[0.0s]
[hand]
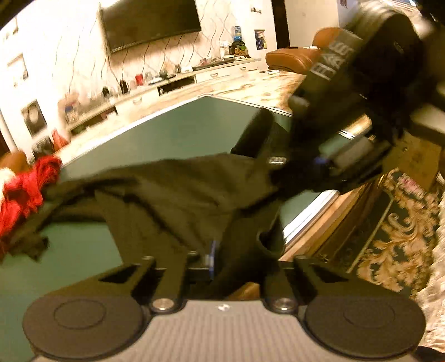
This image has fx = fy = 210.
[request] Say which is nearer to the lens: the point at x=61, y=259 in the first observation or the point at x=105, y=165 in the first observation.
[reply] point at x=61, y=259 in the first observation
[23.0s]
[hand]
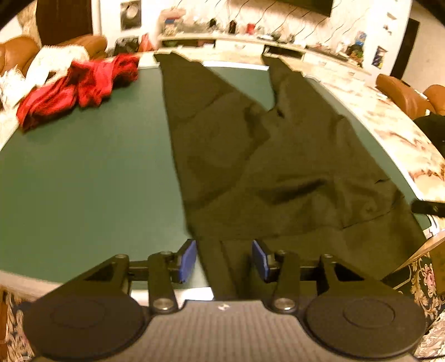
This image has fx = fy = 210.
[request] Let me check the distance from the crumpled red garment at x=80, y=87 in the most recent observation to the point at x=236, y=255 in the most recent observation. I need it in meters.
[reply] 0.425
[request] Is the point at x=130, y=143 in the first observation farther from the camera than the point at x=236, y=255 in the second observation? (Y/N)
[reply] Y
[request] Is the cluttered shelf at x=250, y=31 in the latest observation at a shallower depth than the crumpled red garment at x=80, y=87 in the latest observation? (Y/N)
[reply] N
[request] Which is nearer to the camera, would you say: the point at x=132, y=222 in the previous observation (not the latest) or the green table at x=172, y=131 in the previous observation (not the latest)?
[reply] point at x=132, y=222 in the previous observation (not the latest)
